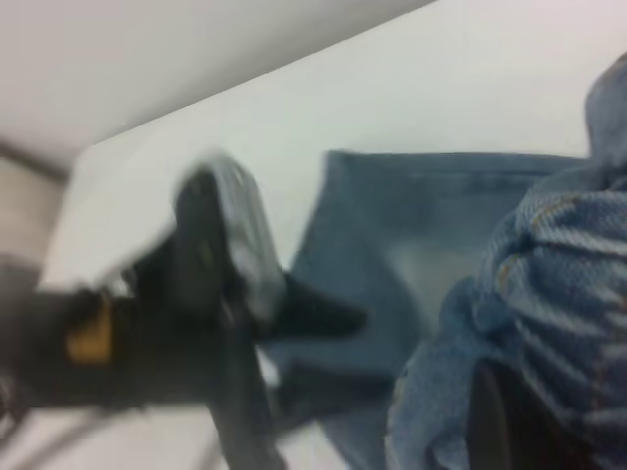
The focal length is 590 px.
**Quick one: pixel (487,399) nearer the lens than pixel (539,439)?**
nope

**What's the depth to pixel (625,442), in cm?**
10.6 cm

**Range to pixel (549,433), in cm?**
9.4 cm

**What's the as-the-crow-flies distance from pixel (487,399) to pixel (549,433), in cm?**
2.0 cm

